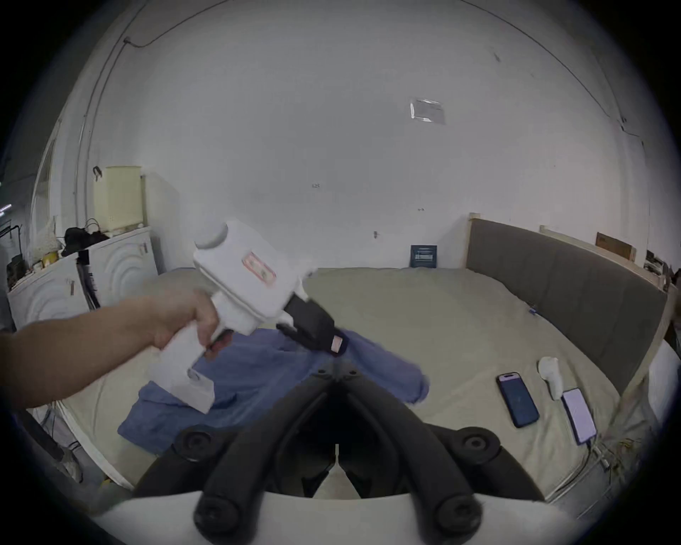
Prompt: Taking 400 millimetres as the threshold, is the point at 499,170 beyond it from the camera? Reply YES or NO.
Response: YES.

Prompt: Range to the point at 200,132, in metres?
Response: Around 0.89 metres.

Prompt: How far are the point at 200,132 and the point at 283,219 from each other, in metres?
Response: Around 0.87 metres.

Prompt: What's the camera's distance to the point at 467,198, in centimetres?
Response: Around 105 centimetres.

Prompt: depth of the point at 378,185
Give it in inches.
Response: Around 41 inches.

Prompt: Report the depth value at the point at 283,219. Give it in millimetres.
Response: Around 1104 millimetres.

